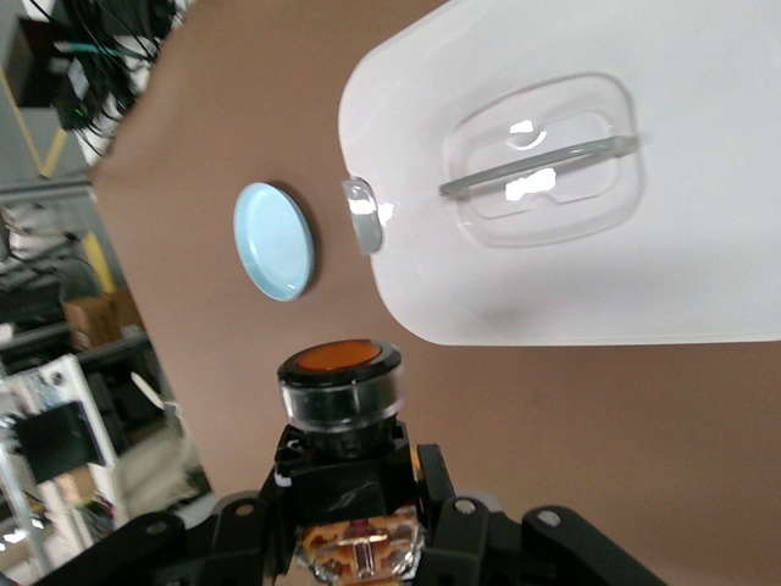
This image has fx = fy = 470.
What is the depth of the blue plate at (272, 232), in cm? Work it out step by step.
True size ≈ 18.7 cm
Edges: (255, 184), (293, 298)
Apparent size = √((293 − 255)² + (298 − 184)²) = 120 px
Distance from the camera = focal length × true size ÷ apparent size = 470 × 18.7 ÷ 120 = 73.2 cm
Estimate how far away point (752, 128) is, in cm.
22.5
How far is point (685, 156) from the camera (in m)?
0.247
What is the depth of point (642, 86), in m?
0.251
